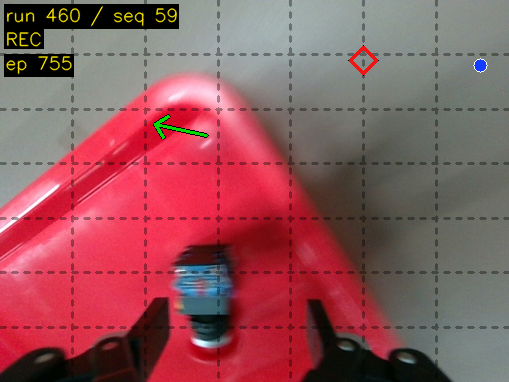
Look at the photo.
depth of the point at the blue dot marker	17.0 cm.
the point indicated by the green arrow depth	17.9 cm.
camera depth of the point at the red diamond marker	17.6 cm.
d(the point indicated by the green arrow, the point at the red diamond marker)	12.6 cm.
